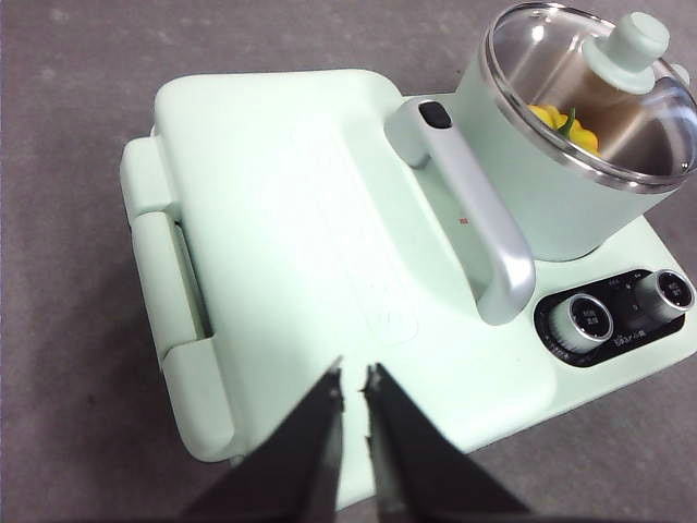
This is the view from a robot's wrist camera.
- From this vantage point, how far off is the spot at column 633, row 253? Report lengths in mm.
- 378 millimeters
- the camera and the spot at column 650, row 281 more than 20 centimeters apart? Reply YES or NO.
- YES
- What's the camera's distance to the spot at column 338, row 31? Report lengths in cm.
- 51.0 centimeters
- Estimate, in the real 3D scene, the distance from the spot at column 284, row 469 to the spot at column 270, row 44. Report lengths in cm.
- 46.6 centimeters
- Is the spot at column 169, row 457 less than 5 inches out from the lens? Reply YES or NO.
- NO
